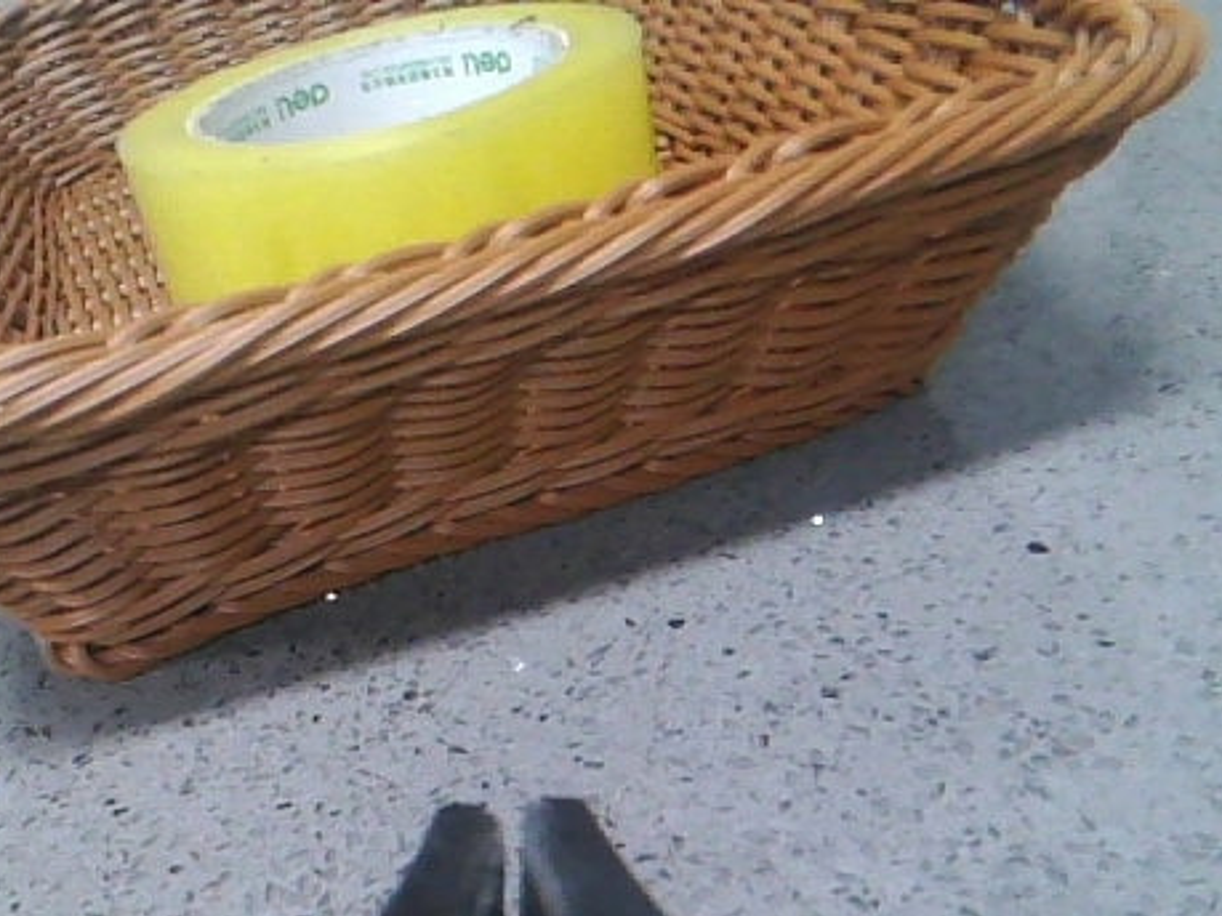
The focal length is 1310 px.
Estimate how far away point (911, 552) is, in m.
0.215
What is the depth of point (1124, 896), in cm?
15.5
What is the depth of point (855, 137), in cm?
18.9
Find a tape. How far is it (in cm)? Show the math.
Location: (358, 145)
Endpoints: (139, 206), (642, 69)
Size in the image = sqrt((642 - 139)**2 + (206 - 69)**2) = 521 px
Actual size ~ 10.3 cm
Distance from the camera = focal length * actual size / size in the image = 1310 * 10.3 / 521 = 25.9 cm
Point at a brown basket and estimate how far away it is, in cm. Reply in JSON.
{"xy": [105, 472], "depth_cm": 18.8}
